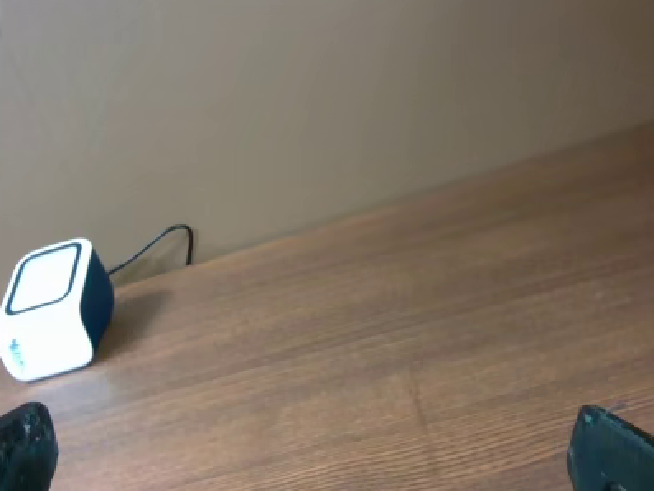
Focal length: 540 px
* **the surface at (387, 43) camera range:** 56 centimetres
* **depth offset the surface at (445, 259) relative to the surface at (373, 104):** -10 centimetres
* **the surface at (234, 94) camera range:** 57 centimetres
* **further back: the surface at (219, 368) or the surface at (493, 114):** the surface at (493, 114)
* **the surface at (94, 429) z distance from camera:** 42 centimetres
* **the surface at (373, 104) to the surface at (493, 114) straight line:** 14 centimetres
